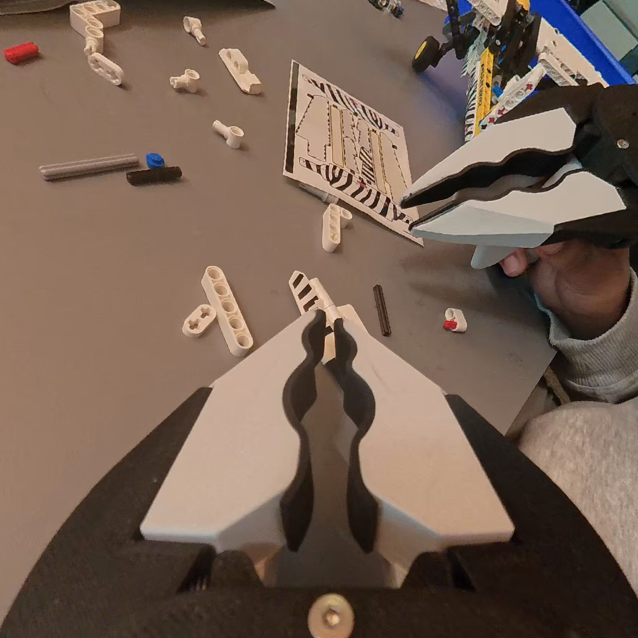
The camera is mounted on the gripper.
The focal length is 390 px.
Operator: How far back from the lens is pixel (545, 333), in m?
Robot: That's 0.291 m.
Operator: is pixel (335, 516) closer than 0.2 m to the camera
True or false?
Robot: true
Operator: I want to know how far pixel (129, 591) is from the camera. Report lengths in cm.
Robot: The camera is 5.4 cm from pixel (129, 591).
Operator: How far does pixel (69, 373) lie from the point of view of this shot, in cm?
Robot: Roughly 12.7 cm from the viewpoint.
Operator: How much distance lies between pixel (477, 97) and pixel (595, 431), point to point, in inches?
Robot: Looks like 11.3 in.
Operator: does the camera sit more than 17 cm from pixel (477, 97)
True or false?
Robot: true
